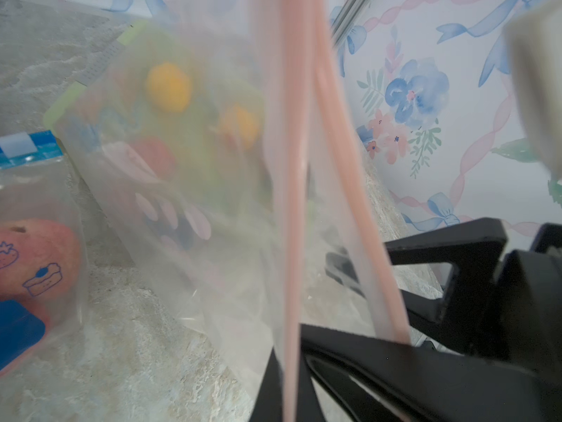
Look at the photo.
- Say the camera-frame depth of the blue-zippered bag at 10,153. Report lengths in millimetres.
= 144
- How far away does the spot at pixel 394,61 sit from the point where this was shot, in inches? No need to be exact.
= 23
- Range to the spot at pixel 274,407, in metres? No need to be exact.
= 0.06
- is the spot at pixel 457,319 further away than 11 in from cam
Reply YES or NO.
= NO
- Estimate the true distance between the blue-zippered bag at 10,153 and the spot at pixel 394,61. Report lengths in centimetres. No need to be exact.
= 70
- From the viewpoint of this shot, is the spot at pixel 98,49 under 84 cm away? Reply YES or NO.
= YES
